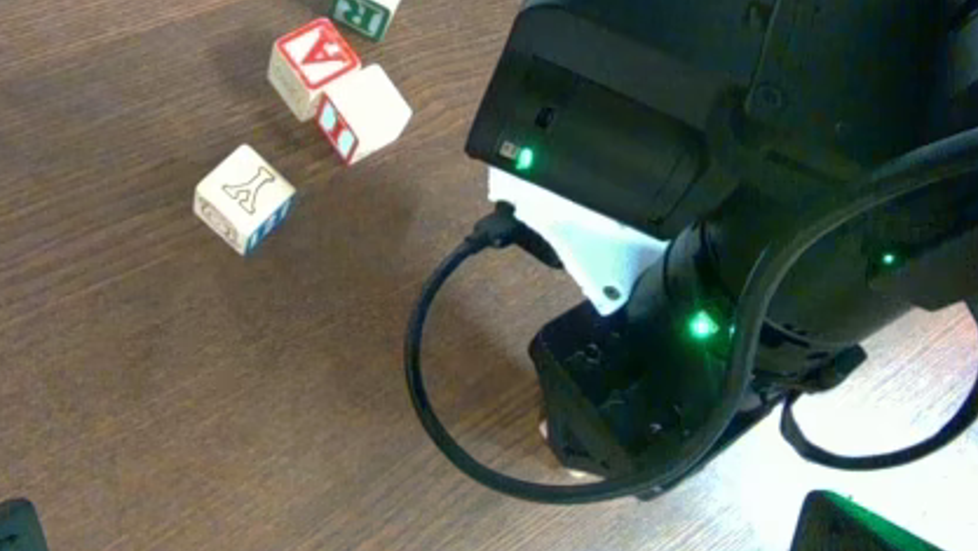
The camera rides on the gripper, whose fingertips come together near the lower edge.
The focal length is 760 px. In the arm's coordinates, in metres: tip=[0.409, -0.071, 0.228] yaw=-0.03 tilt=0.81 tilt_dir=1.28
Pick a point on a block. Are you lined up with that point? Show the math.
Block: at (242, 195)
Spot straight below the gripper: (268, 523)
Error right in the image ≈ -0.023 m
Error up in the image ≈ 0.130 m
Image right, in the arm's axes = (cos(yaw), sin(yaw)) = (cos(-0.03), sin(-0.03)) = (1.000, -0.030)
Image up, in the arm's axes = (-sin(yaw), cos(yaw)) = (0.030, 1.000)
Move = error right × image right + error up × image up = -0.023 × (1.000, -0.030) + 0.130 × (0.030, 1.000) = (-0.019, 0.131) m
Target = tip + move = (0.409, -0.071) + (-0.019, 0.131) = (0.390, 0.060) m
Distance to move = √((-0.019)² + 0.131²) = 0.132 m
Lined up (within 0.02 m)? 0.132 ≥ 0.02, so no
